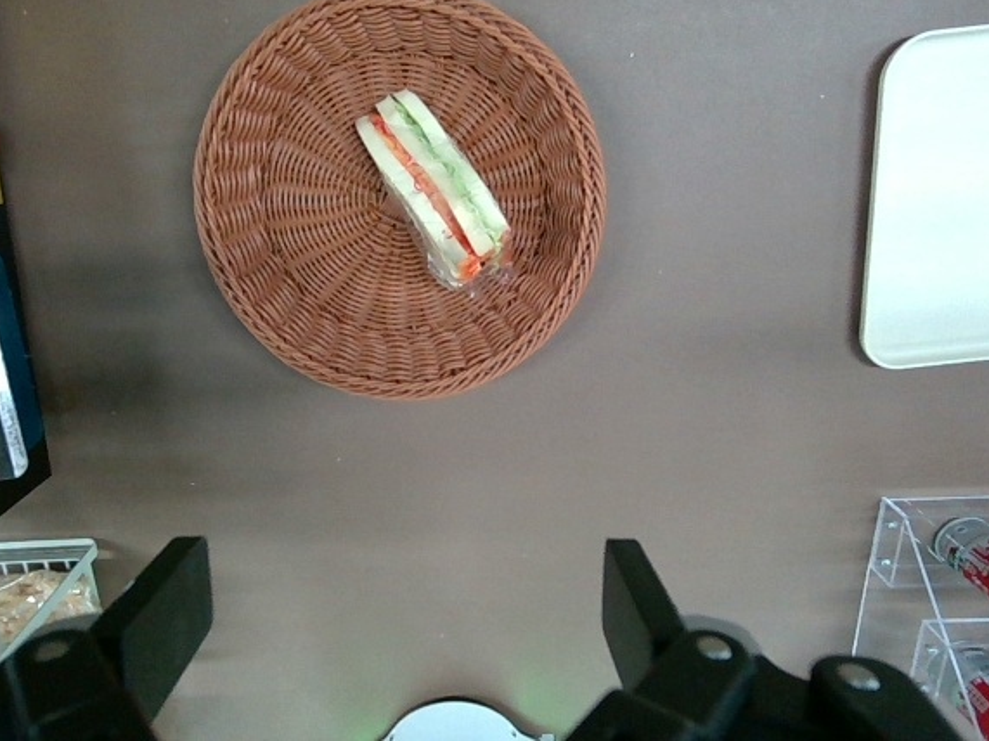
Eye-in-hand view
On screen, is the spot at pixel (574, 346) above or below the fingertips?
In the image, the spot at pixel (574, 346) is above the fingertips.
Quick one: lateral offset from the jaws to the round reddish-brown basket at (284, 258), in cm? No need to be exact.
It comes to 13 centimeters left.
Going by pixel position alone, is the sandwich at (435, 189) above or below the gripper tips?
In the photo, the sandwich at (435, 189) is above the gripper tips.
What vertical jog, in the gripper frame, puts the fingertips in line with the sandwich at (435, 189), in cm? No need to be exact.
The gripper should go 10 centimeters up.
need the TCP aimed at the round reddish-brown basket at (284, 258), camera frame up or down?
Camera frame says up.
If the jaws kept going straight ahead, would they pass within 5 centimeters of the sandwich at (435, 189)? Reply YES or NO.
NO
